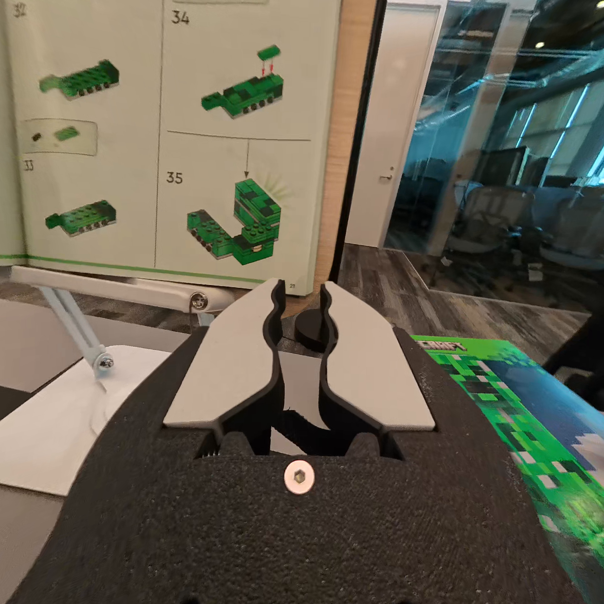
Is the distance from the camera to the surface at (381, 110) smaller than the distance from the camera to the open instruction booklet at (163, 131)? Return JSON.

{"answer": false}

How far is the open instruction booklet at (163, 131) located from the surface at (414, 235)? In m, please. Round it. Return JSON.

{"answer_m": 3.8}

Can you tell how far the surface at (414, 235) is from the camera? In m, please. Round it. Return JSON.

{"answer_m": 3.5}

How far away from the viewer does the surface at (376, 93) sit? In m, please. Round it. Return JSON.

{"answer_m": 2.8}

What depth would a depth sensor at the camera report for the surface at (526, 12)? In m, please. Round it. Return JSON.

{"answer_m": 2.3}

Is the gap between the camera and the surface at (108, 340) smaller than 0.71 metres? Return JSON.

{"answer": true}

